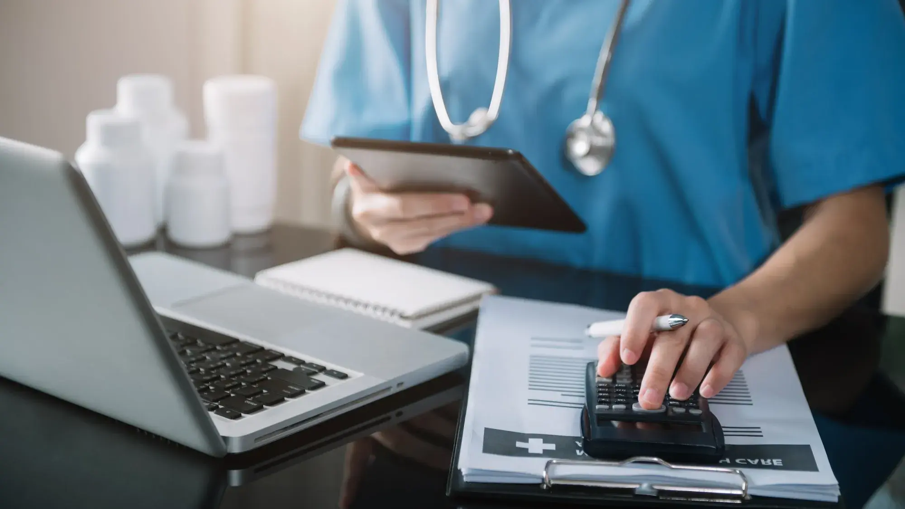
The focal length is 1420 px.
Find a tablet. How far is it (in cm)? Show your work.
Location: (464, 178)
Edge pixels: (332, 141), (583, 223)
Size in the image = √((583 − 332)² + (223 − 141)²) = 264 px
True size ≈ 20.1 cm
Depth = focal length × true size ÷ size in the image = 1420 × 20.1 ÷ 264 = 108.1 cm
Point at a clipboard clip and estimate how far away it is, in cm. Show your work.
Location: (653, 487)
Edge pixels: (545, 471), (745, 489)
Size in the image = √((745 − 545)² + (489 − 471)²) = 201 px
True size ≈ 11.2 cm
Depth = focal length × true size ÷ size in the image = 1420 × 11.2 ÷ 201 = 79.1 cm
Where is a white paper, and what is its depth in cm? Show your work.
Location: (553, 405)
Edge pixels: (471, 378), (819, 440)
Size in the image = √((819 − 471)² + (440 − 378)²) = 353 px
True size ≈ 22.0 cm
Depth = focal length × true size ÷ size in the image = 1420 × 22.0 ÷ 353 = 88.5 cm
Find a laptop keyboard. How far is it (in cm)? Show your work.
Location: (244, 373)
Edge pixels: (179, 359), (347, 377)
Size in the image = √((347 − 179)² + (377 − 359)²) = 169 px
True size ≈ 10.7 cm
Depth = focal length × true size ÷ size in the image = 1420 × 10.7 ÷ 169 = 89.9 cm
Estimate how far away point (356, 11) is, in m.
1.338
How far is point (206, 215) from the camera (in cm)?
126.9
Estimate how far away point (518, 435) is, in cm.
83.5
